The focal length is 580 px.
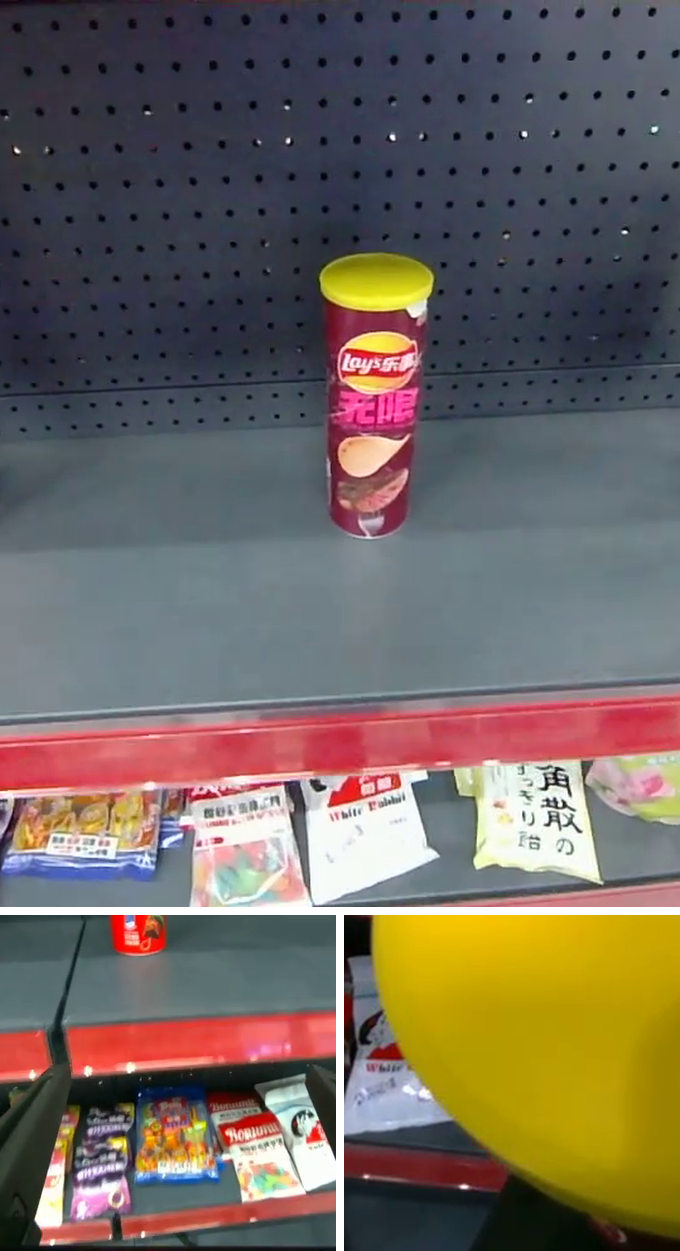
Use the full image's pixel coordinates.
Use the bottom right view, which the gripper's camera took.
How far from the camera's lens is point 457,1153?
689 millimetres

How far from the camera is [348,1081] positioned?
73.1cm

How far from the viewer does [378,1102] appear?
710 millimetres

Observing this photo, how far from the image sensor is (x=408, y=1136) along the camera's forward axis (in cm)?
70.4

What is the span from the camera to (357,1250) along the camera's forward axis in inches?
42.65

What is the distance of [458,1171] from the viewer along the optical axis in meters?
0.70

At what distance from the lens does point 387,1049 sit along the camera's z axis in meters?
0.72
